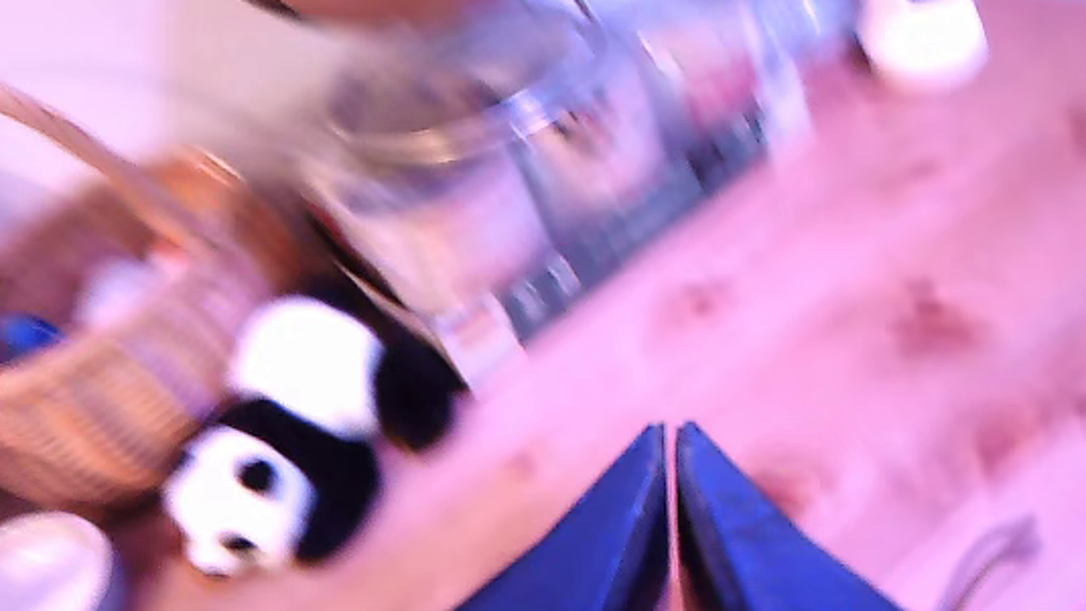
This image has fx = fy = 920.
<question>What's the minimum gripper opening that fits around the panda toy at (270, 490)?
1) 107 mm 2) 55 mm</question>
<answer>1) 107 mm</answer>
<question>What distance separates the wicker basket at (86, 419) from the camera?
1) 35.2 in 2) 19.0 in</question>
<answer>2) 19.0 in</answer>
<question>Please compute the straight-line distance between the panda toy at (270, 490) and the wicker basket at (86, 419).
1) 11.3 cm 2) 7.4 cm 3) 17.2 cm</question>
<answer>1) 11.3 cm</answer>
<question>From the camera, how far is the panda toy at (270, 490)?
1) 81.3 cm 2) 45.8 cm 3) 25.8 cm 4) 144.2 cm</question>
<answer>2) 45.8 cm</answer>
